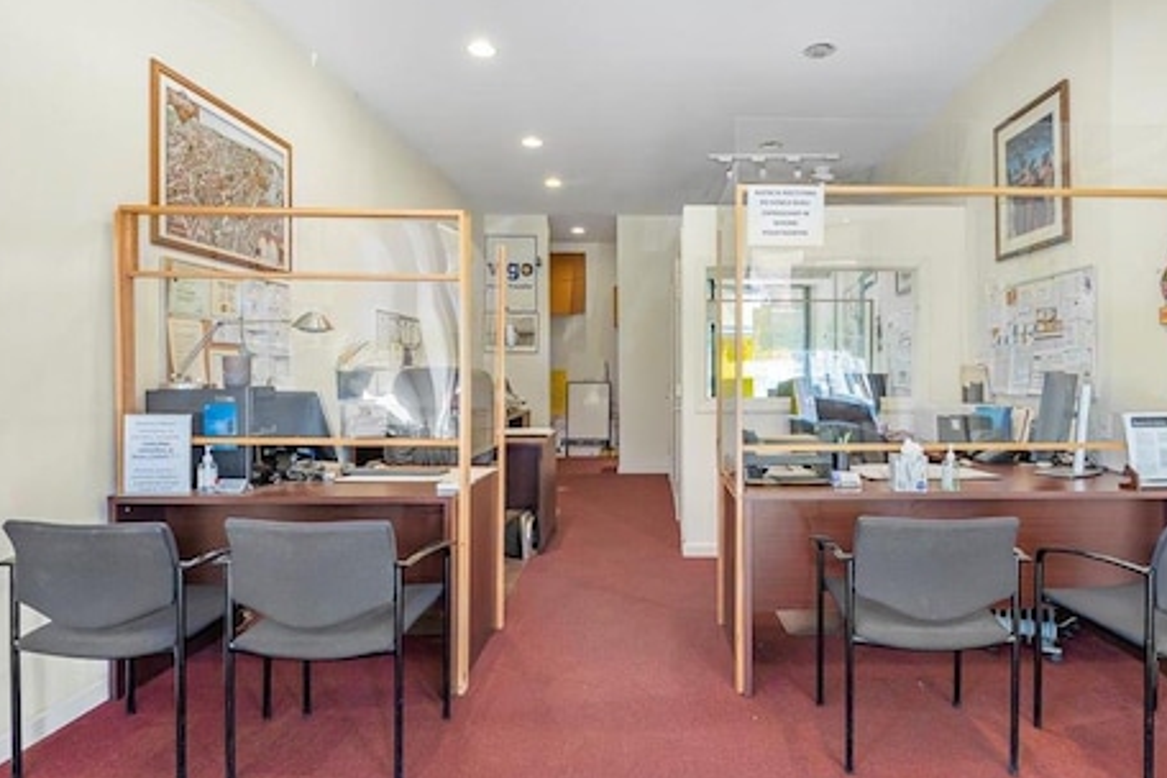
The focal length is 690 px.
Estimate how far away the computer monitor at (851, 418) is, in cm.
330.3
